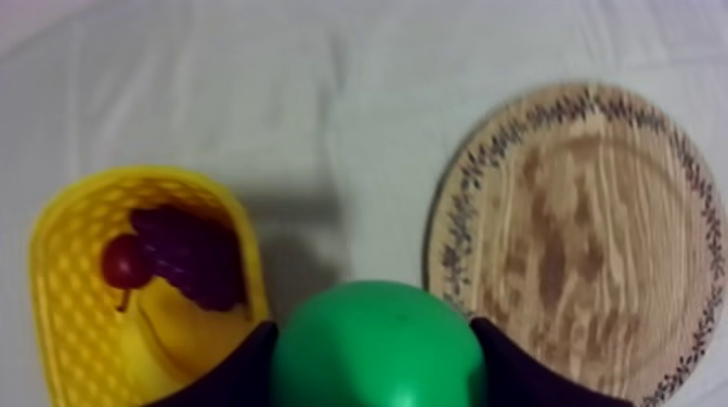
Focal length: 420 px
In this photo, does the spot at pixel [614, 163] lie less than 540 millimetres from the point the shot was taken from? Yes
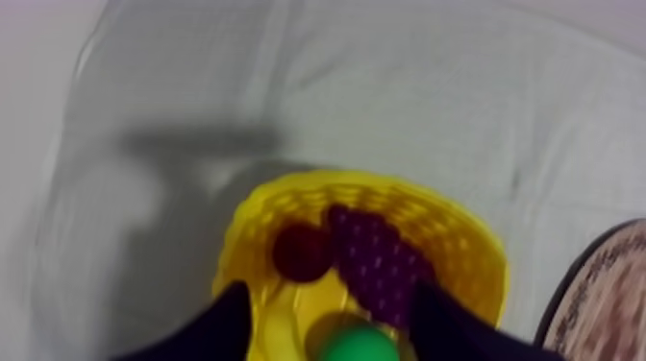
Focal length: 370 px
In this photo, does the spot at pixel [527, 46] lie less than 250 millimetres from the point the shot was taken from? No
